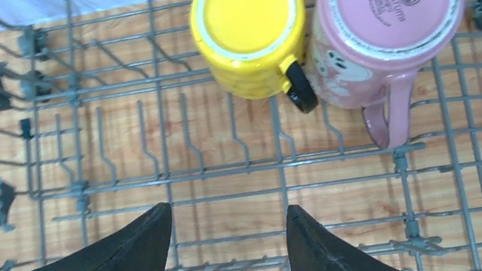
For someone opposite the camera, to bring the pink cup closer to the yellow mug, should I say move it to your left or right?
right
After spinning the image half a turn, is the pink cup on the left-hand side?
yes
